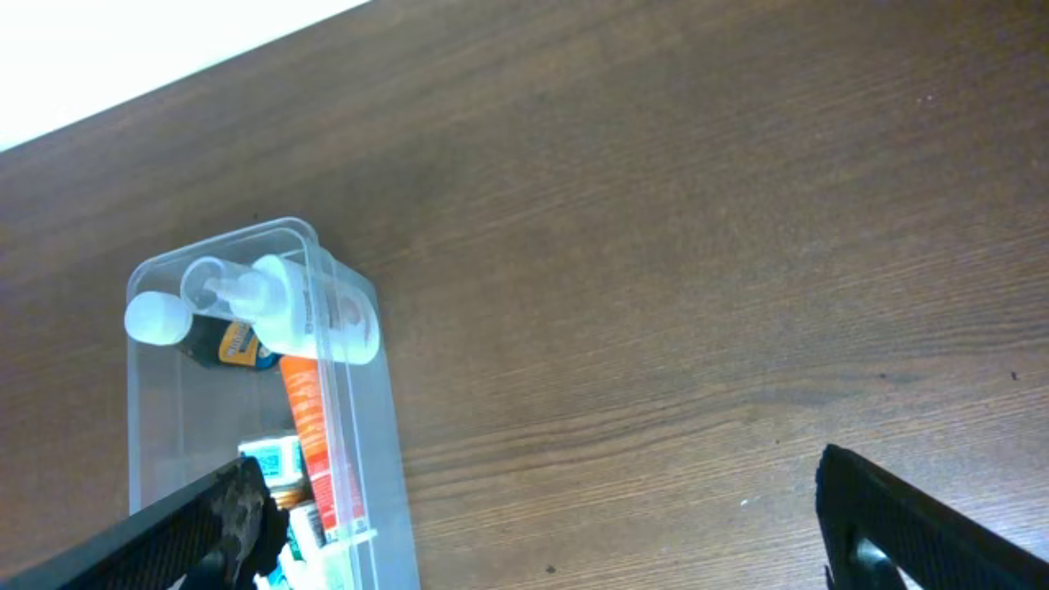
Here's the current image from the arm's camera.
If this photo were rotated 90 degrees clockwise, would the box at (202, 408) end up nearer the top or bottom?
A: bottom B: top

B

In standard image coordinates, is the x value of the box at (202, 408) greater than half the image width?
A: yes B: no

B

